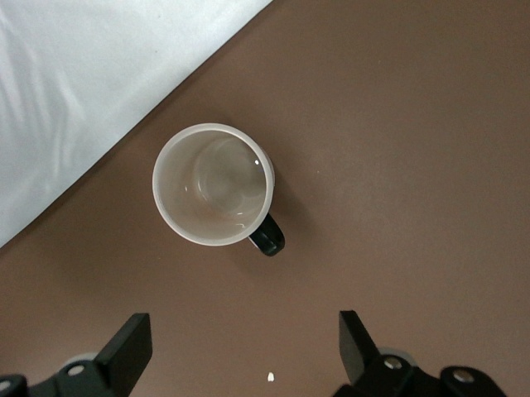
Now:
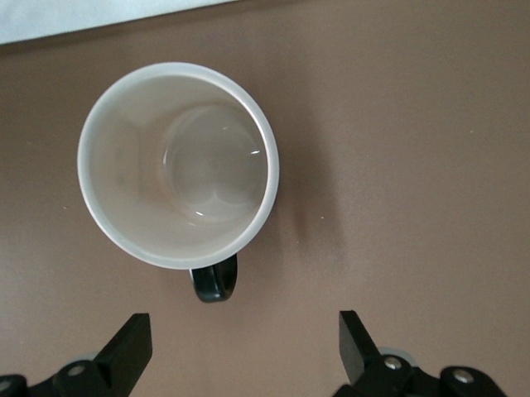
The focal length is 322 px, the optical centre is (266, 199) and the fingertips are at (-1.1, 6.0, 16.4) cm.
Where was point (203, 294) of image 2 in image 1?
[265, 250]
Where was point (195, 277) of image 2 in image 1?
[254, 241]
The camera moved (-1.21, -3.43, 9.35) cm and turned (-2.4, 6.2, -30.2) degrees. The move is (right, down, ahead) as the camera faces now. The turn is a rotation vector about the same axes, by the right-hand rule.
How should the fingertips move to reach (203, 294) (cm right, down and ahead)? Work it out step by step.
Same point in image 1: (265, 250)
Lens distortion: small
With the camera's turn undone = (265, 250) rotated by (2.4, -6.2, 30.2) degrees = (209, 221)
Disparity in y = 221 − 294 = -73 px
Pixels from centre = 221 − 199 = 22 px
Depth = (focal length × move down − pixels from centre × move ahead) ÷ disparity = (322 × (-3.43) − 22 × 9.35) ÷ (-73) = (-1104.46 − 205.7) ÷ (-73) = -1310.16 ÷ (-73) = 17.9 cm
Right of the camera = (x − centre x) × depth ÷ focal length = (203 − 266) × 17.9 ÷ 322 = -3.5 cm
Down from the camera = (y − centre y) × depth ÷ focal length = (294 − 199) × 17.9 ÷ 322 = 5.3 cm
Offset = (right, down, depth) − fingertips = (-3.5, 5.3, 17.9) − (-1.1, 6.0, 16.4) = (-2.4, -0.7, 1.5) cm
If I closed now, would that point be between the fingertips? no
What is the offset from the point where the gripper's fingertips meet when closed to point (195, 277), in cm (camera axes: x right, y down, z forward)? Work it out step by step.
Same point in image 1: (254, 241)
Lens distortion: small
With the camera's turn undone = (254, 241) rotated by (2.4, -6.2, 30.2) degrees = (204, 208)
Disparity in y = 208 − 277 = -69 px
Pixels from centre = 208 − 199 = 9 px
Depth = (focal length × move down − pixels from centre × move ahead) ÷ disparity = (322 × (-3.43) − 9 × 9.35) ÷ (-69) = (-1104.46 − 84.15) ÷ (-69) = -1188.61 ÷ (-69) = 17.2 cm
Right of the camera = (x − centre x) × depth ÷ focal length = (195 − 266) × 17.2 ÷ 322 = -3.8 cm
Down from the camera = (y − centre y) × depth ÷ focal length = (277 − 199) × 17.2 ÷ 322 = 4.2 cm
Offset = (right, down, depth) − fingertips = (-3.8, 4.2, 17.2) − (-1.1, 6.0, 16.4) = (-2.7, -1.8, 0.8) cm
If I closed now, would that point be between the fingertips? maybe
